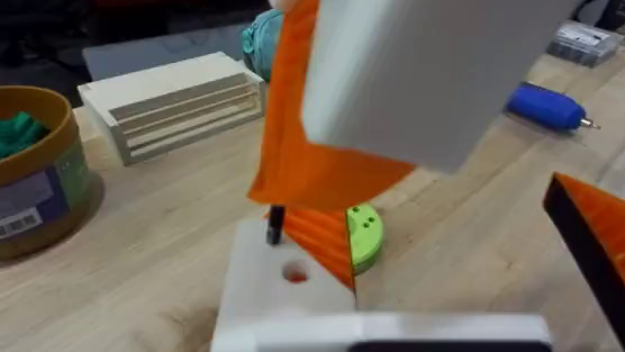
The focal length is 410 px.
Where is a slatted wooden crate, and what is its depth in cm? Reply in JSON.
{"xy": [174, 101], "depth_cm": 48.4}
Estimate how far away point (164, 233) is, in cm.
37.6
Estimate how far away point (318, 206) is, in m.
0.121
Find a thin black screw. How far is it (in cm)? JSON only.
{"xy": [273, 225], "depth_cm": 11.6}
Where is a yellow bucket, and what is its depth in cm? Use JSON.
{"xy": [46, 193], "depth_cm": 32.7}
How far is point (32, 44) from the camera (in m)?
2.199
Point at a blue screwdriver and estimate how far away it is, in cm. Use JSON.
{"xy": [549, 107], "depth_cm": 54.4}
